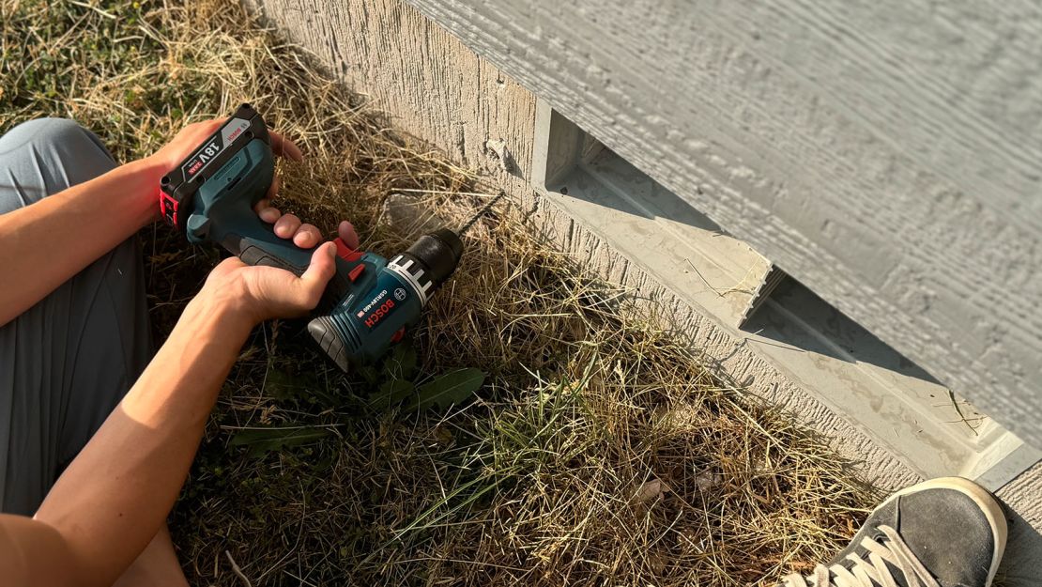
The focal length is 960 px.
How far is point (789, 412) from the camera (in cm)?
73.5
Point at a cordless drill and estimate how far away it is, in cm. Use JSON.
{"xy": [358, 277], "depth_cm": 64.9}
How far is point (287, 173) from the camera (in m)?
0.794
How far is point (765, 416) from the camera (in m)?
0.752
